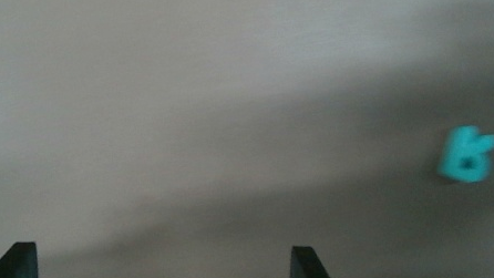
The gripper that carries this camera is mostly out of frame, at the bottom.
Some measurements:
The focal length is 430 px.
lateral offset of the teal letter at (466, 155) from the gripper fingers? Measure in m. Right by 0.188m
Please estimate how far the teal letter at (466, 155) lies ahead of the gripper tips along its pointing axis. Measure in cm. 11.4cm
